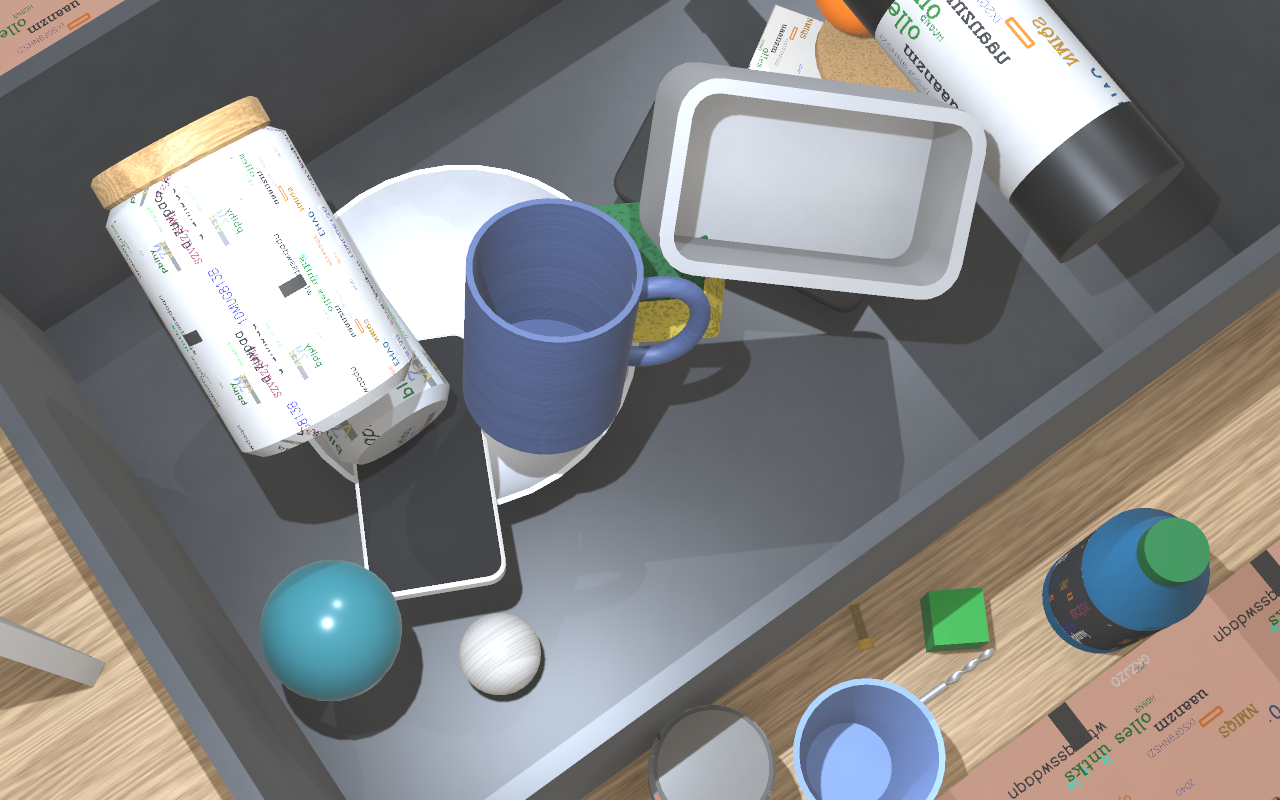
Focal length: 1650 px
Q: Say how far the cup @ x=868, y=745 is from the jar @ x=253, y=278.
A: 40.9cm.
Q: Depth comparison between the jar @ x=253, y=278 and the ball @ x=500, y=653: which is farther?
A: The ball.
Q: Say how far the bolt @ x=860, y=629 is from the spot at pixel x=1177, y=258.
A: 28.6cm.
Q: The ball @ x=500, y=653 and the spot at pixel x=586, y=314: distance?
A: 18.0cm.
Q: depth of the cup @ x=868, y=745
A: 87.0cm.
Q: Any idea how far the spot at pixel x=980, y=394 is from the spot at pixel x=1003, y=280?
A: 7.0cm.
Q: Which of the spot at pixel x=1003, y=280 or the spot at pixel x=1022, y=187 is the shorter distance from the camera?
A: The spot at pixel x=1022, y=187.
